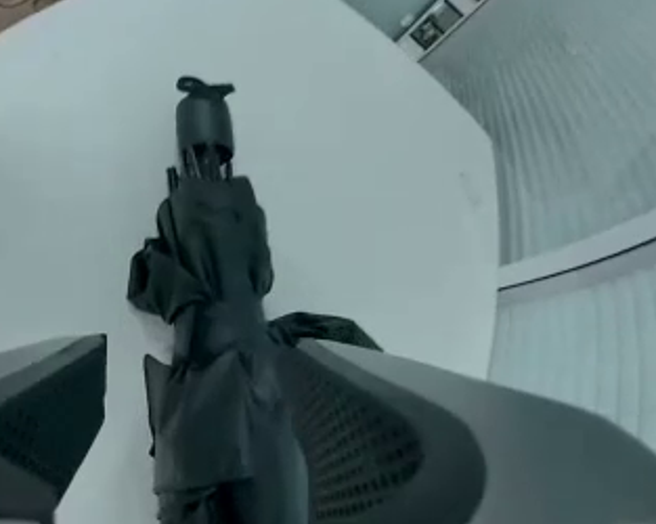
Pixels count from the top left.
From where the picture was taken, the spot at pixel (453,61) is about 39 in away.
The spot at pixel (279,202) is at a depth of 10 in.
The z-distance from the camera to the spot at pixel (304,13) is 14 in.
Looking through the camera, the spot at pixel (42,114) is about 6 in away.
